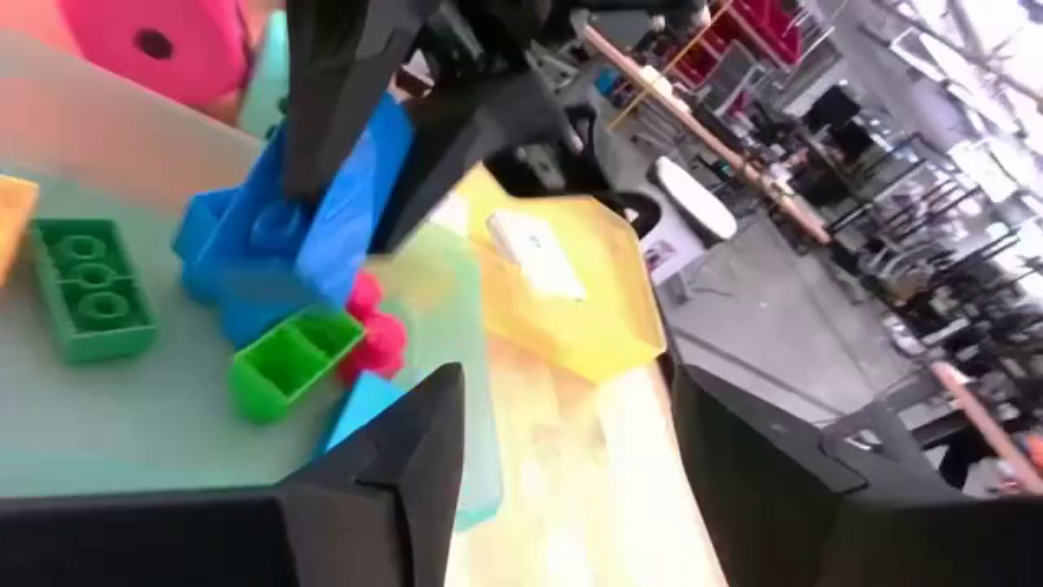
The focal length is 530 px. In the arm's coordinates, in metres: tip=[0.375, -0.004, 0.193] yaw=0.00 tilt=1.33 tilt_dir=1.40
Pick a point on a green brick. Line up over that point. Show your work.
Green brick: pixel (103, 318)
Going straight down, the gripper lands: below the picture
Error right in the picture ≈ -0.120 m
Error up in the picture ≈ 0.094 m
Picture right, in the arm's axes = (cos(yaw), sin(yaw)) = (cos(0.00), sin(0.00)) = (1.000, 0.000)
Picture up, in the arm's axes = (-sin(yaw), cos(yaw)) = (0.000, 1.000)
Move = error right × picture right + error up × picture up = -0.120 × (1.000, 0.000) + 0.094 × (0.000, 1.000) = (-0.120, 0.094) m
Target = tip + move = (0.375, -0.004) + (-0.120, 0.094) = (0.255, 0.090) m
Distance to move = √((-0.120)² + 0.094²) = 0.152 m
Lined up before the move (within 0.02 m)? 0.152 ≥ 0.02, so no
